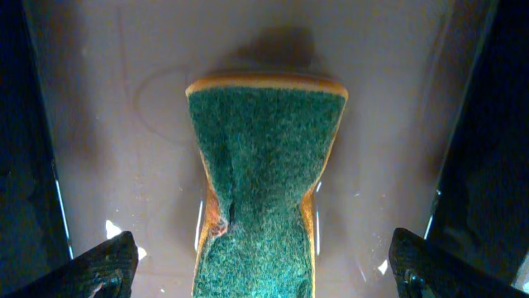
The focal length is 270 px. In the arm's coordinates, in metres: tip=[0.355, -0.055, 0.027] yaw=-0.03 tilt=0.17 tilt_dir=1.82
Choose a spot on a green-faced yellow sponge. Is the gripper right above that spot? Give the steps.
Green-faced yellow sponge: at (265, 116)
Going straight down, the gripper lands at: (263, 233)
Error right in the image ≈ 0.000 m
Error up in the image ≈ 0.045 m
Image right, in the arm's axes = (cos(yaw), sin(yaw)) = (cos(-0.03), sin(-0.03)) = (1.000, -0.030)
Image up, in the arm's axes = (-sin(yaw), cos(yaw)) = (0.030, 1.000)
Move = error right · image right + error up · image up = 0.000 · (1.000, -0.030) + 0.045 · (0.030, 1.000) = (0.001, 0.045) m
Target = tip + move = (0.355, -0.055) + (0.001, 0.045) = (0.356, -0.010) m
Distance to move = √(0.001² + 0.045²) = 0.045 m
Lined up (within 0.02 m)? 0.045 ≥ 0.02, so no
